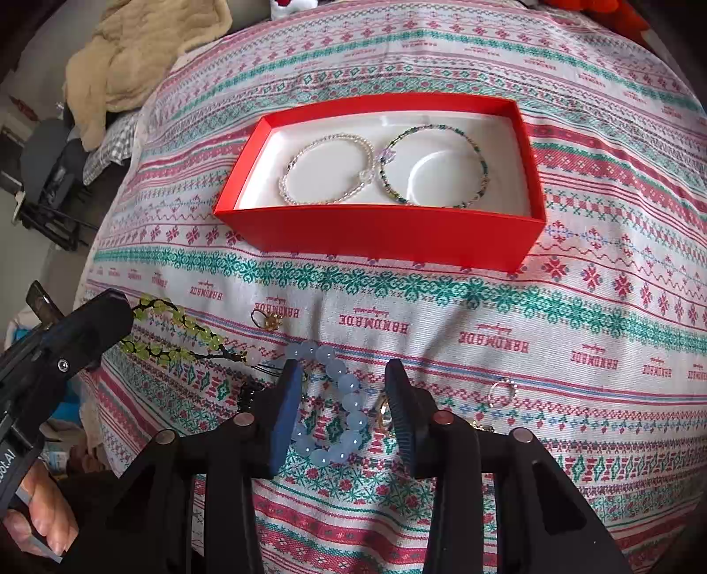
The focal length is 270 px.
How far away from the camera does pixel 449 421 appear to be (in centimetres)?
7.2

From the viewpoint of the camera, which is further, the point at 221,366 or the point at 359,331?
the point at 221,366

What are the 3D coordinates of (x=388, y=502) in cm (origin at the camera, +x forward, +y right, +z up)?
(12.5, 2.5, -12.0)

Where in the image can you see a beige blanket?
[133, 66]

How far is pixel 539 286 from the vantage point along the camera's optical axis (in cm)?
12.6

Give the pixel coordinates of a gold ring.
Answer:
[264, 319]

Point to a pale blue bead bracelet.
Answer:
(340,405)

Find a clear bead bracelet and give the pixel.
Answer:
[326,170]

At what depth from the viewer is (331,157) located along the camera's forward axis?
161 millimetres

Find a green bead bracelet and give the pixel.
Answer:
(435,165)

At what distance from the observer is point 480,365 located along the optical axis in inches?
5.22

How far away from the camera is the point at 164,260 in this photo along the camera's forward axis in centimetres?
21.9

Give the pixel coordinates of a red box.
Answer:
(380, 233)

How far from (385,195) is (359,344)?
8.7cm

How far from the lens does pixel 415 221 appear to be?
0.386ft

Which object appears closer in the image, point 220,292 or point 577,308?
point 577,308

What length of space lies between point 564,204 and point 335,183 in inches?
6.29

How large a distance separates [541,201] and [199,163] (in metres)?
0.309

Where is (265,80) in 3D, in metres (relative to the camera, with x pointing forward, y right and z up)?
(0.270, -0.110, 0.298)

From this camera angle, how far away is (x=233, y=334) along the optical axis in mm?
187

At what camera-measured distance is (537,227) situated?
9.2 centimetres

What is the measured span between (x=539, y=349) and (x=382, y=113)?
175 mm

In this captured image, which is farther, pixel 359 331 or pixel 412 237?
pixel 359 331
